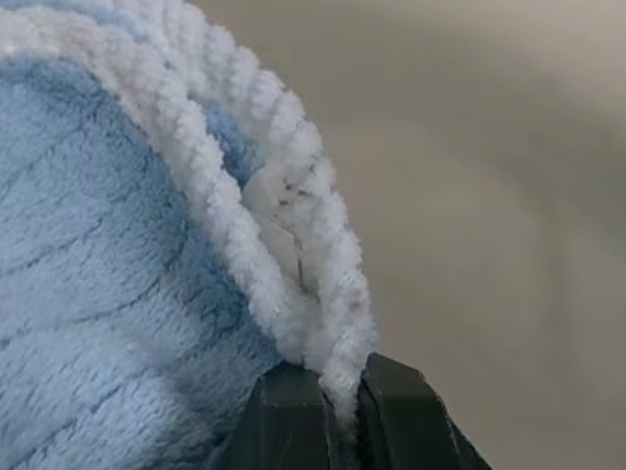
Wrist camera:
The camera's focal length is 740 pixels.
Along the optical axis, what's the offset from point (28, 112) to point (572, 237) in cm? 11.9 cm.
From this vantage point, how far off is point (6, 403) in cm? 8.3 cm.
depth check: point (148, 137) beyond point (576, 146)? Write 1 for yes and 0 for no. 0
Give the depth of point (330, 243) relative to the camera. Report lengths in cm. 9.6 cm.
